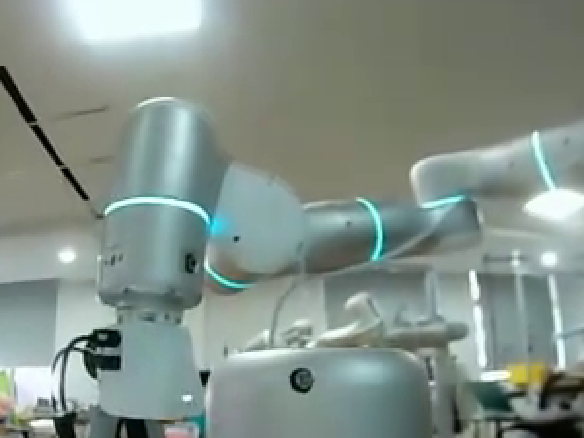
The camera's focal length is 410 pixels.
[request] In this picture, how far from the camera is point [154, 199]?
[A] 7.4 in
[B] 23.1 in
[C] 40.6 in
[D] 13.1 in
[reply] D
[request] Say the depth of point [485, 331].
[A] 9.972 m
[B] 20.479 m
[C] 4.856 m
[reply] C
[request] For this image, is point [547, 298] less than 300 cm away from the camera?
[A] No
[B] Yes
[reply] A
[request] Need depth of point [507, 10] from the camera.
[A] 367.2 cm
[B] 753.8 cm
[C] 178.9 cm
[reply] C
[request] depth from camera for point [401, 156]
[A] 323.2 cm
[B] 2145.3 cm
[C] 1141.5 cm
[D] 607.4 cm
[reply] A
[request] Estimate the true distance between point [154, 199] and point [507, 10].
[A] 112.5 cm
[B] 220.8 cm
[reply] B
